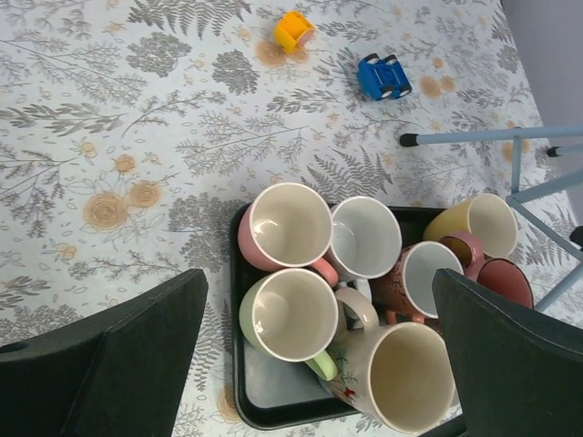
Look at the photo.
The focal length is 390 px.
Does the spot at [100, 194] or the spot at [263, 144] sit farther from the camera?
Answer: the spot at [263, 144]
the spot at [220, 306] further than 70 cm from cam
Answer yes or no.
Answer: no
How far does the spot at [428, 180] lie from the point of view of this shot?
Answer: 56.3 cm
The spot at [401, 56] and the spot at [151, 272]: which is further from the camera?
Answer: the spot at [401, 56]
